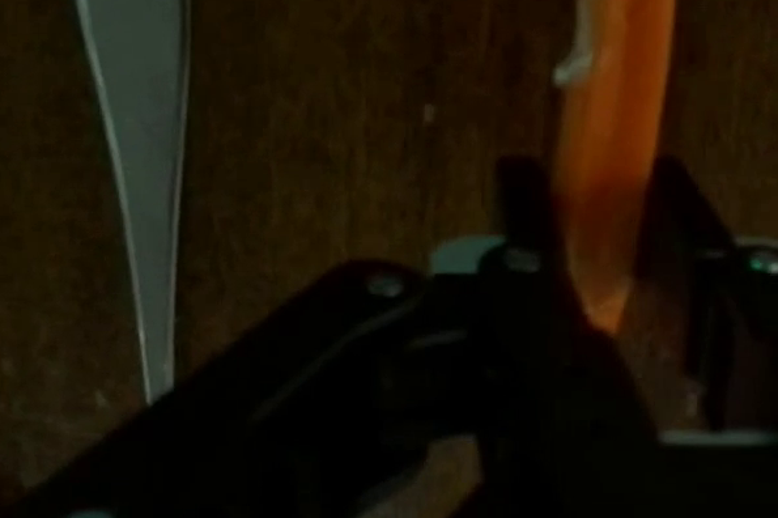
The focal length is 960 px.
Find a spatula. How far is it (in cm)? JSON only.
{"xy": [630, 24], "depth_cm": 15.2}
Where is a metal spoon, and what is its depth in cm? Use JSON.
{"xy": [143, 64], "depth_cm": 19.8}
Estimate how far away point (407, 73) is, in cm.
19.8
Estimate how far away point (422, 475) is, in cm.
22.7
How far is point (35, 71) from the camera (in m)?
0.20
